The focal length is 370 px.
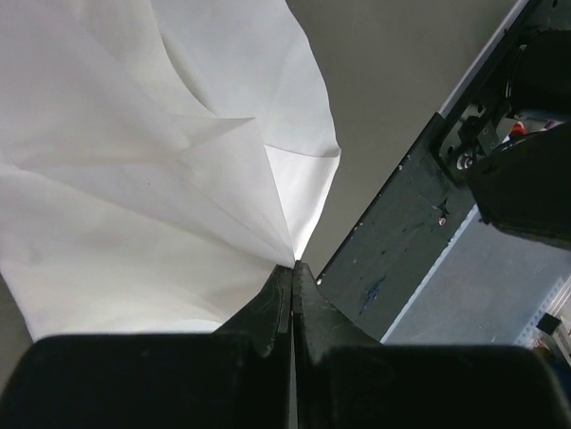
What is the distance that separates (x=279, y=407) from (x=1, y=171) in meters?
0.14

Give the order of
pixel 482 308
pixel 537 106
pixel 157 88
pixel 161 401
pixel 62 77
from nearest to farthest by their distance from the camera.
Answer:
pixel 161 401 < pixel 62 77 < pixel 157 88 < pixel 537 106 < pixel 482 308

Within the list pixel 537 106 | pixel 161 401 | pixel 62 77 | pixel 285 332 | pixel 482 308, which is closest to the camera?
pixel 161 401

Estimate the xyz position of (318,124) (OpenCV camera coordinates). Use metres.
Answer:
(0.019, -0.052, 0.215)

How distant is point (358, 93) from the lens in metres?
0.22

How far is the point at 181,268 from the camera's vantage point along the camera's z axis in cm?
18.3

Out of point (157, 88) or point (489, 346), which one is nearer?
point (489, 346)

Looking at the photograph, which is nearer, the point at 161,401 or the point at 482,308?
the point at 161,401

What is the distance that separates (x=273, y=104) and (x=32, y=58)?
104 mm

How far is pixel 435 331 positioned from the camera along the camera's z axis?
0.40m

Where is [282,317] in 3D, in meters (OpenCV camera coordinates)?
(-0.001, 0.024, 0.086)

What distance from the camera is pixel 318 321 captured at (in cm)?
8.3

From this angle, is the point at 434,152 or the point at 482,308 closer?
the point at 434,152

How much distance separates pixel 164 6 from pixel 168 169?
6.6 cm

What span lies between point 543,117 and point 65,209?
0.32 meters

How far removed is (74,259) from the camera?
0.543 feet

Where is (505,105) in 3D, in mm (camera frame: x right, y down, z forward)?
(175, -86, 290)

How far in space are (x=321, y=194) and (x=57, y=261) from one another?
0.15m

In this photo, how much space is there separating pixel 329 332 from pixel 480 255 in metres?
0.37

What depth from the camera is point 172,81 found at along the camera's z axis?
163 mm

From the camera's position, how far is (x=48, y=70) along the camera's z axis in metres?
0.14

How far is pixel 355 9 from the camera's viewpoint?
19.8cm

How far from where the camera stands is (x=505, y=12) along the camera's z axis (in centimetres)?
26.6
